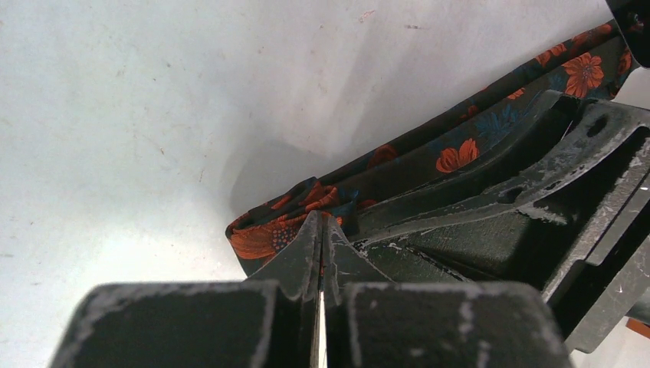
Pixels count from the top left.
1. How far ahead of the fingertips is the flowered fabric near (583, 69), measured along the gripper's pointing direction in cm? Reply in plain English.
Something like 13.9 cm.
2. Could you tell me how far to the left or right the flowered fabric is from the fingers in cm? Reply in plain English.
19.5 cm to the right, more or less.
